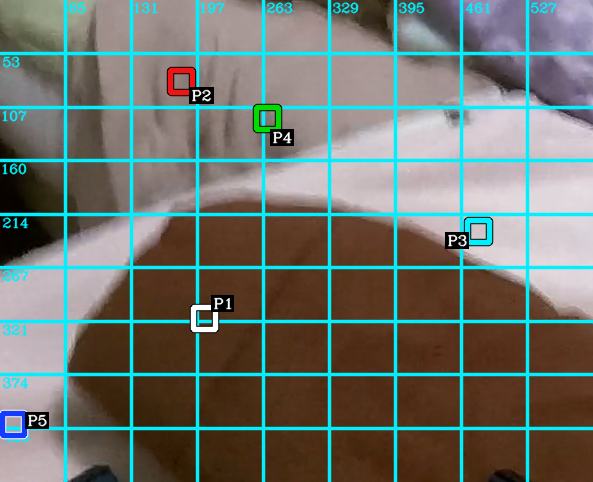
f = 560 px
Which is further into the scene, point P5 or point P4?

point P4

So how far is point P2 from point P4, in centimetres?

12.4

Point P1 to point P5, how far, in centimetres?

7.0

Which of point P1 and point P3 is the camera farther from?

point P3

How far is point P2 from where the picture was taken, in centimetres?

51.7

